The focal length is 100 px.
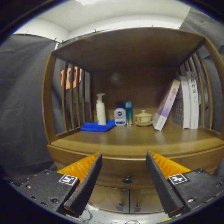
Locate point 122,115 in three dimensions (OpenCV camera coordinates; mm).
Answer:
(55, 21, 513)

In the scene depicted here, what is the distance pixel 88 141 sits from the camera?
1.031 ft

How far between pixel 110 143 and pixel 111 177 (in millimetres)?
115

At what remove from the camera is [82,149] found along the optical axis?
0.810ft

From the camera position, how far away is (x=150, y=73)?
48.2cm

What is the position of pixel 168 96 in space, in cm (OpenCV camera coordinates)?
(21.5, -7.1, 33.5)

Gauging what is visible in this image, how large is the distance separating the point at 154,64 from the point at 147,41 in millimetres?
222

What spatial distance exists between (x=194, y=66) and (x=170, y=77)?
179mm

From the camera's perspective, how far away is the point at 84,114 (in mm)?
516

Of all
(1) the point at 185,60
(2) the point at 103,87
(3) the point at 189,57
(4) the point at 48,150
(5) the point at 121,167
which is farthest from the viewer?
(4) the point at 48,150

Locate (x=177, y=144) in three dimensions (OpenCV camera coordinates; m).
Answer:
(0.168, 0.098, 0.207)

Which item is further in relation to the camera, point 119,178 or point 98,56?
point 98,56

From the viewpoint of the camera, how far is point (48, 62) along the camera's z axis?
0.262m

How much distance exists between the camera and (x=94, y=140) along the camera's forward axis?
12.40 inches

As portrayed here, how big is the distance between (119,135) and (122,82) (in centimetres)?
33.9

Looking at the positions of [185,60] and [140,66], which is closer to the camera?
[185,60]

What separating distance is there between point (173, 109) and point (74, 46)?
54.8 cm

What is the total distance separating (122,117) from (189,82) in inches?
14.83

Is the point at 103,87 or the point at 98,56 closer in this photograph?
the point at 98,56

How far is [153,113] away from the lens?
19.66 inches

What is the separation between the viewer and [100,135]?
0.368 meters

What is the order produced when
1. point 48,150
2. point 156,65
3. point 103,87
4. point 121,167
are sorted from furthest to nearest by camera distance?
point 48,150 → point 103,87 → point 156,65 → point 121,167

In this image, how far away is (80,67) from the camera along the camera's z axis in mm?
462
